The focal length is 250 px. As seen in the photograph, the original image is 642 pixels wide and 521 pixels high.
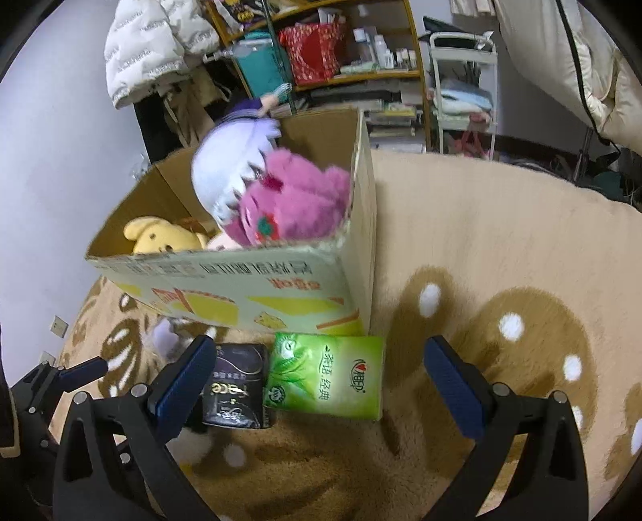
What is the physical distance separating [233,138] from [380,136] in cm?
91.2

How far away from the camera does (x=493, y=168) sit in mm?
241

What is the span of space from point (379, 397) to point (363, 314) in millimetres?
51

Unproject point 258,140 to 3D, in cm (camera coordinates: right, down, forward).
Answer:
(-3.2, -6.4, 11.3)

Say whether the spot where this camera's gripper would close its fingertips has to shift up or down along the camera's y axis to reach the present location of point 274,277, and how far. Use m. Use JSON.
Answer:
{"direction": "up", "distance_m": 0.032}

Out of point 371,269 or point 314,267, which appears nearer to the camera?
point 314,267

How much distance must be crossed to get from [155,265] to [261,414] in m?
0.116

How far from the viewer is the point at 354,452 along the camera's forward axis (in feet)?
0.410

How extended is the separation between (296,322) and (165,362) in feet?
0.536

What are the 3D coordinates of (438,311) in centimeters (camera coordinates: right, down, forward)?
(8.6, 3.3, 16.4)

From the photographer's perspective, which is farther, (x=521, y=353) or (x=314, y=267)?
(x=521, y=353)

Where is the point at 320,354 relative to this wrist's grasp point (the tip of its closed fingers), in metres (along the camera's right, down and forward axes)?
(-0.001, 0.018, 0.016)

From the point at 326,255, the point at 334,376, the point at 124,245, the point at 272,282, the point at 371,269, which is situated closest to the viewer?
the point at 326,255

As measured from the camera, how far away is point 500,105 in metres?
0.695

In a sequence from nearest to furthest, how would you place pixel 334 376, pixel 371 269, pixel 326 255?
pixel 326 255
pixel 334 376
pixel 371 269

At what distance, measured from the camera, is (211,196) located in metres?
0.123

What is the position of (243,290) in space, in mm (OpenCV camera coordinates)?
(-40, 13, 126)

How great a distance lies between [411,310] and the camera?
17.2cm

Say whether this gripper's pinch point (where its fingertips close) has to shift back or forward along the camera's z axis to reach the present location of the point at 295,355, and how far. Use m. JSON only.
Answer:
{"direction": "forward", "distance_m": 0.020}

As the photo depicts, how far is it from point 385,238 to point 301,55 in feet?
2.735

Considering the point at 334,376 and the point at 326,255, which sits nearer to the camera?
the point at 326,255

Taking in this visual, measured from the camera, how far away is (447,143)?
0.779m

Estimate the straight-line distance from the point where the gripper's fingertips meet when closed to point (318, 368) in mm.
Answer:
28

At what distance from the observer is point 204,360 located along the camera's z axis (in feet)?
0.299

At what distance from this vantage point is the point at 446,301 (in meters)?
0.166

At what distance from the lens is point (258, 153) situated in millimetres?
112

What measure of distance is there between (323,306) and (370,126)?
941mm
